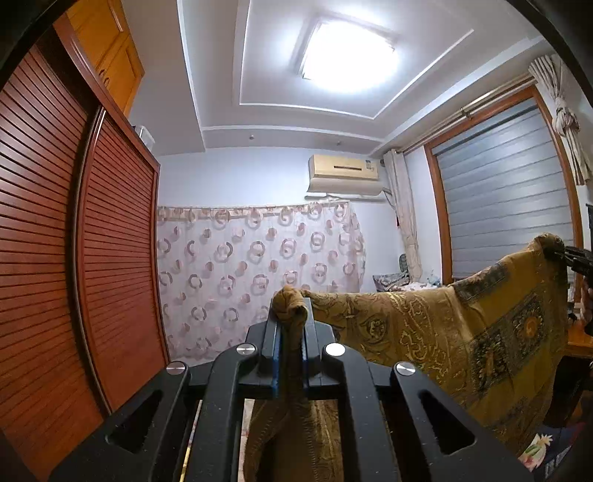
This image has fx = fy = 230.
How far away does the spot at pixel [265, 356] sit from the point where this was shot?
7 cm
Is the camera more than 400 cm away from the spot at pixel [391, 155]?
no
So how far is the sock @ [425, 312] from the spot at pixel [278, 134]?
I'd need a view that shows the sock, and this one doesn't.
At which pixel can you see a curtain, and how far away, in cm?
[256, 267], 221 cm
